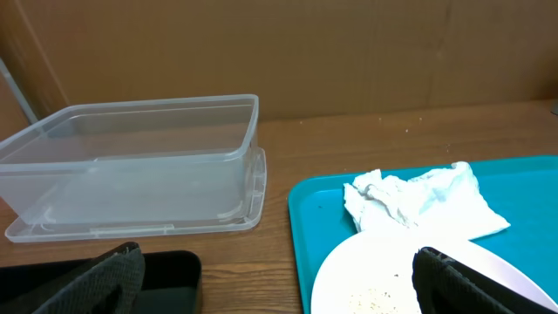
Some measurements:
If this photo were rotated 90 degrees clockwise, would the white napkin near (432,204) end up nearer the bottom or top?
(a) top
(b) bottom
(b) bottom
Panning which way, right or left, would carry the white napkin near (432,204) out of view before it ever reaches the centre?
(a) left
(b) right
(a) left
